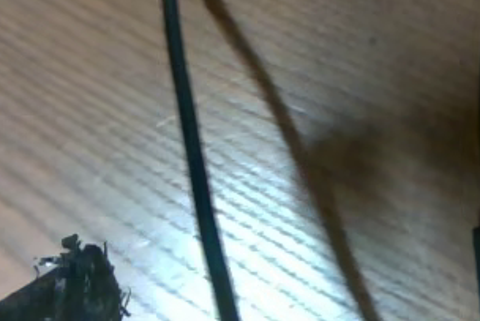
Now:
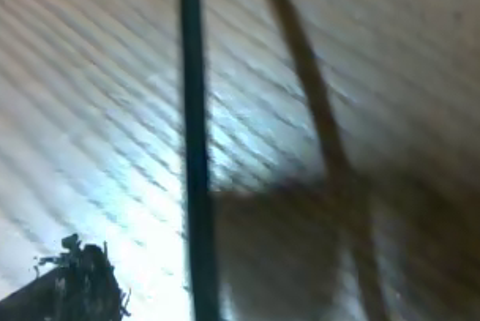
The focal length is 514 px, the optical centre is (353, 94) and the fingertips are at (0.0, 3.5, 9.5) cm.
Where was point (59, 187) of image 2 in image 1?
[98, 218]
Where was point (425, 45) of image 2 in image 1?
[352, 65]
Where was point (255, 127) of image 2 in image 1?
[239, 146]
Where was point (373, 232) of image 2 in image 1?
[337, 208]
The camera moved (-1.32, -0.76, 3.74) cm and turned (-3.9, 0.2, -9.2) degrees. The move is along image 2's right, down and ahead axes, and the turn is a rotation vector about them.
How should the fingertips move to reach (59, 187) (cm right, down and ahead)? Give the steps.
Match in image 1: (98, 218)
Lens distortion: small
With the camera's turn undone = (98, 218) rotated by (3.9, -0.2, 9.2) degrees = (85, 140)
Shift in y = 140 − 187 = -47 px
Pixels from centre = 140 − 94 = 46 px
Depth = (focal length × move down − pixels from centre × move ahead) / shift = (514 × (-0.76) − 46 × 3.74) / (-47) = (-390.64 − 172.04) / (-47) = -562.68 / (-47) = 12.0 cm
Right of the camera = (x − centre x) × depth / focal length = (59 − 353) × 12.0 / 514 = -6.9 cm
Down from the camera = (y − centre y) × depth / focal length = (187 − 94) × 12.0 / 514 = 2.2 cm
Offset = (right, down, depth) − fingertips = (-6.9, 2.2, 12.0) − (0.0, 3.5, 9.5) = (-6.9, -1.3, 2.5) cm
Between the fingers? no
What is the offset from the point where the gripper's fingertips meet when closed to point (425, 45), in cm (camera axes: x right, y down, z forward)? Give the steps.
Match in image 1: (352, 65)
Lens distortion: small
With the camera's turn undone = (352, 65) rotated by (3.9, -0.2, 9.2) degrees = (358, 30)
Shift in x = 358 − 425 = -67 px
Pixels from centre = 358 − 353 = 5 px
Depth = (focal length × move right − pixels from centre × move ahead) / shift = (514 × (-1.32) − 5 × 3.74) / (-67) = (-678.48 − 18.7) / (-67) = -697.18 / (-67) = 10.4 cm
Right of the camera = (x − centre x) × depth / focal length = (425 − 353) × 10.4 / 514 = 1.5 cm
Down from the camera = (y − centre y) × depth / focal length = (45 − 94) × 10.4 / 514 = -1.0 cm
Offset = (right, down, depth) − fingertips = (1.5, -1.0, 10.4) − (0.0, 3.5, 9.5) = (1.5, -4.5, 0.9) cm
Between the fingers? no
